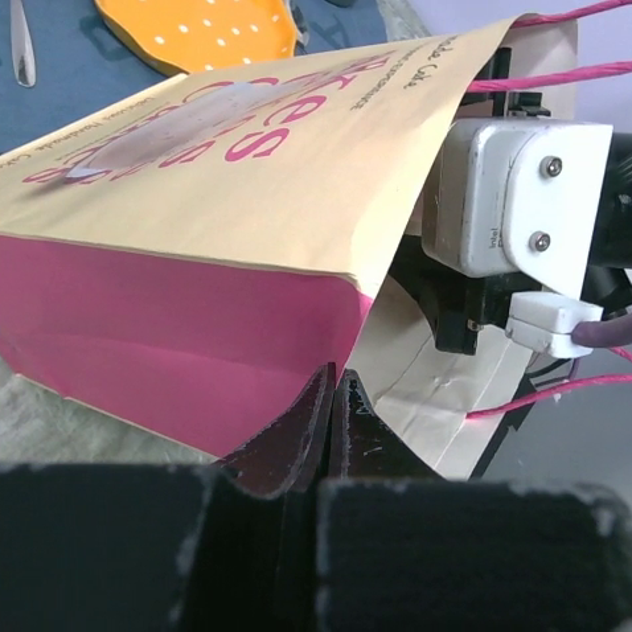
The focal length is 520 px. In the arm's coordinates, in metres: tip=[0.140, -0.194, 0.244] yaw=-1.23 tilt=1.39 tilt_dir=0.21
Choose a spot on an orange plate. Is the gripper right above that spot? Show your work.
Orange plate: pixel (177, 33)
Going straight down, the gripper lands at: (137, 484)
Offset right in the picture ≈ -0.046 m, after correcting for the viewing angle (in raw pixels, the point is right of the landing spot)
Offset up in the picture ≈ 0.375 m
Picture right, in the arm's axes = (cos(yaw), sin(yaw)) = (cos(-1.23), sin(-1.23)) = (0.334, -0.942)
Picture up, in the arm's axes = (-sin(yaw), cos(yaw)) = (0.942, 0.334)
Move = offset right × picture right + offset up × picture up = -0.046 × (0.334, -0.942) + 0.375 × (0.942, 0.334) = (0.338, 0.169) m
New position = tip + move = (0.140, -0.194) + (0.338, 0.169) = (0.478, -0.025) m
Length of the move = √(0.338² + 0.169²) = 0.378 m
Lined up (within 0.02 m)? 0.378 ≥ 0.02, so no
